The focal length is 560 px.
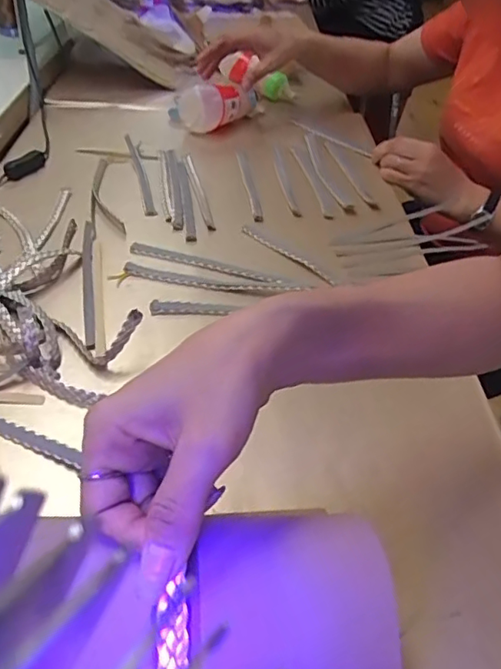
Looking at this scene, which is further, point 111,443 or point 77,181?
point 77,181

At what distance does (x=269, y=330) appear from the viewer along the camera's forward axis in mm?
255

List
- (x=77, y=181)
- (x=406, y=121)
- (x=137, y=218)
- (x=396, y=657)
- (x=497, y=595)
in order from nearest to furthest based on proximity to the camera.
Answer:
(x=396, y=657)
(x=497, y=595)
(x=137, y=218)
(x=77, y=181)
(x=406, y=121)

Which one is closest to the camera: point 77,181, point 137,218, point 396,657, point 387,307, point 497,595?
point 396,657

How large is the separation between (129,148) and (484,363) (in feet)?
1.881

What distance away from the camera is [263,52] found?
0.834 meters

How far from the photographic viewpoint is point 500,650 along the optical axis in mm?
326

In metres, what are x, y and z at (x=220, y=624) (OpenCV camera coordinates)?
(-0.012, 0.115, 0.221)

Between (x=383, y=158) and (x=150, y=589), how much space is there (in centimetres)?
65.9

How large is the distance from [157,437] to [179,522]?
38 mm

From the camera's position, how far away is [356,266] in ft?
1.969

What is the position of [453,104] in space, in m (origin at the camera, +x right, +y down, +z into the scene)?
(0.288, -0.327, 0.814)

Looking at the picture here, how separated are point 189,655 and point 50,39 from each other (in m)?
1.145

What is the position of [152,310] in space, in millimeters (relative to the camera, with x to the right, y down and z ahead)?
(-93, -23, 522)

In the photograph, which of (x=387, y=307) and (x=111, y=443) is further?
(x=387, y=307)

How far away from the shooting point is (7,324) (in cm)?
48.8

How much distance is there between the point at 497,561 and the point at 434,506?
0.159ft

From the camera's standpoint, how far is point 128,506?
238 millimetres

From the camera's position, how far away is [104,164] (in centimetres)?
74.8

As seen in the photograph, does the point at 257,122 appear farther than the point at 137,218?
Yes

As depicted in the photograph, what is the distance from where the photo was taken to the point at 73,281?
0.556m

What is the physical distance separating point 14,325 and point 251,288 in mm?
223

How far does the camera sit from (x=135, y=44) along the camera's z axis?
98.4 cm
